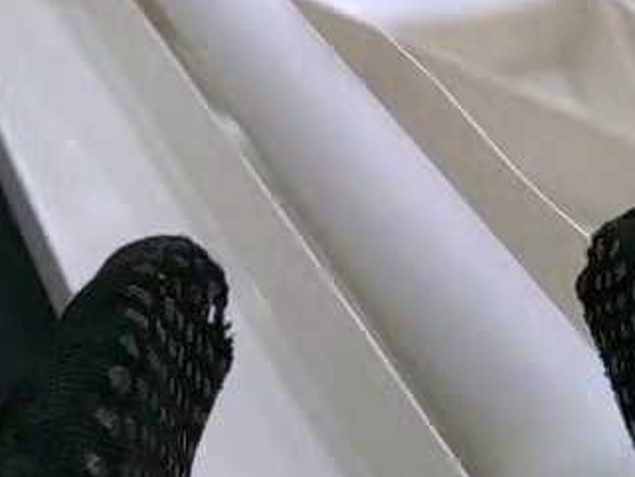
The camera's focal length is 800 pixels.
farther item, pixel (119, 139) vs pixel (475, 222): pixel (119, 139)
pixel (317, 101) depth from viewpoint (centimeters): 16.8
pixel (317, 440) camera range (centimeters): 16.9
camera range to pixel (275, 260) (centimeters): 18.1
